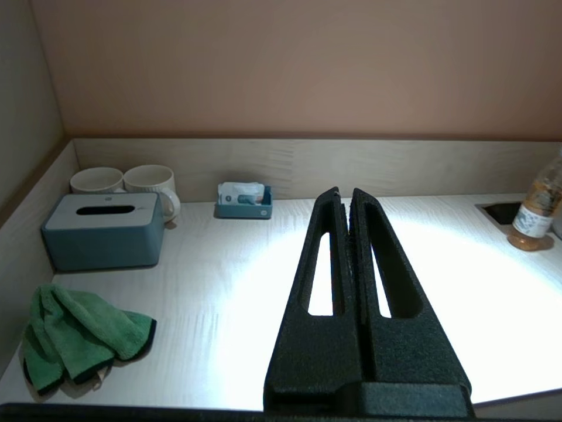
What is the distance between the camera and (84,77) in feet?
2.286

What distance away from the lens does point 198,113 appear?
76.8cm

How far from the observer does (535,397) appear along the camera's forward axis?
1.633ft

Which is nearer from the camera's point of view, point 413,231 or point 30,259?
point 30,259

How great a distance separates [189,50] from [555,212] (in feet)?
2.528

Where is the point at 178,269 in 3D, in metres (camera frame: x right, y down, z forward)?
(-0.176, 0.102, 0.676)

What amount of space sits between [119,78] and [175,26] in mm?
138

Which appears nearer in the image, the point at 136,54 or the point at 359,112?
the point at 136,54

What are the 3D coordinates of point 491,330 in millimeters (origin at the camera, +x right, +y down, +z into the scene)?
(339, 192, 583)

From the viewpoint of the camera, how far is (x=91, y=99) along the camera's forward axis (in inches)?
28.39

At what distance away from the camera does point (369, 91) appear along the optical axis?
2.616 feet

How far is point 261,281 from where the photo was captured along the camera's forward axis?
658mm

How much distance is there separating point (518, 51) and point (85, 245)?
0.938 m

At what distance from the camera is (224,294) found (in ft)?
2.069

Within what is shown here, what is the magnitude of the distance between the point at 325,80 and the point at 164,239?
445mm

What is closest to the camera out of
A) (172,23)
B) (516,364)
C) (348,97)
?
(516,364)

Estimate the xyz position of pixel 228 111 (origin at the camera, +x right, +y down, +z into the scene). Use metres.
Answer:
(-0.102, -0.199, 0.774)

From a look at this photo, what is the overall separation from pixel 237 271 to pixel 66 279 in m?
0.274

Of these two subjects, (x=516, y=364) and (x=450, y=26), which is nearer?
(x=516, y=364)

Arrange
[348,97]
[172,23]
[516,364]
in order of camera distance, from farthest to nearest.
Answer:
[348,97] → [172,23] → [516,364]

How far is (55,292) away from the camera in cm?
49.5

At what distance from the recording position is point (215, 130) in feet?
2.601

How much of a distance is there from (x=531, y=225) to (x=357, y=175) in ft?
1.247
